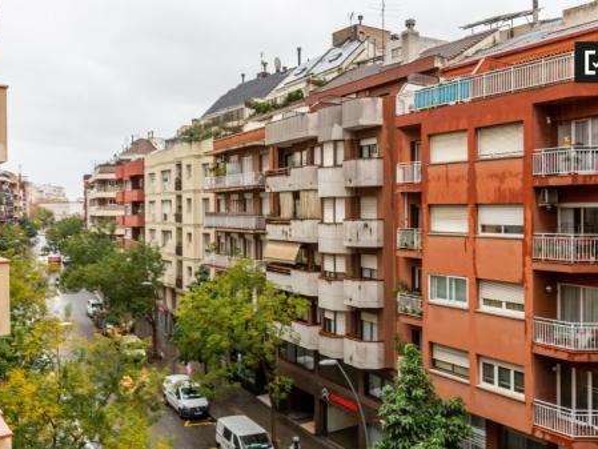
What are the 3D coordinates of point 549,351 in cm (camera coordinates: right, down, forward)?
(712, 360, 1799)

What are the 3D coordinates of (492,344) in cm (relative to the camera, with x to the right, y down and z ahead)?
(616, 383, 2027)

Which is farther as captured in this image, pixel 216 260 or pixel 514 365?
pixel 216 260

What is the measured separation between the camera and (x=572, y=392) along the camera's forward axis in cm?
1862

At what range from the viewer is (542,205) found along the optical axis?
1870 cm

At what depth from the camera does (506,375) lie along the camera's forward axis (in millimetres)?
20028

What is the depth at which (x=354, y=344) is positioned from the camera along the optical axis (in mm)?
27156

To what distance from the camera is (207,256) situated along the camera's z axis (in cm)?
4592

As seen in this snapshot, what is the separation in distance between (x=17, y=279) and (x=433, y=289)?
2431 cm

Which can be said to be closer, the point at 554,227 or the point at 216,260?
the point at 554,227

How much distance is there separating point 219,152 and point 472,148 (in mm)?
25447

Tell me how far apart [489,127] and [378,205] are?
754cm

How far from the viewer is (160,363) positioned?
1849 inches

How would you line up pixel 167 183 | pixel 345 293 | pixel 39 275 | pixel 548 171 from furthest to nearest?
1. pixel 167 183
2. pixel 39 275
3. pixel 345 293
4. pixel 548 171

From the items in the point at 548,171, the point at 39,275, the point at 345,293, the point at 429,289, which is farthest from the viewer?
the point at 39,275

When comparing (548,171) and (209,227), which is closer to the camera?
(548,171)

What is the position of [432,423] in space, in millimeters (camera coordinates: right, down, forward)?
(4121, 6142, 19770)

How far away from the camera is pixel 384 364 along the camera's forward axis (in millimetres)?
26600

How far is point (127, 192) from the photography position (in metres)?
66.6

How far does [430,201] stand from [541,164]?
509cm

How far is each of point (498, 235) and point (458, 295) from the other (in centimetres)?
282

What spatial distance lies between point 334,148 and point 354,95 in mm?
3741

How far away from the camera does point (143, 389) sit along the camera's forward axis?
2318cm
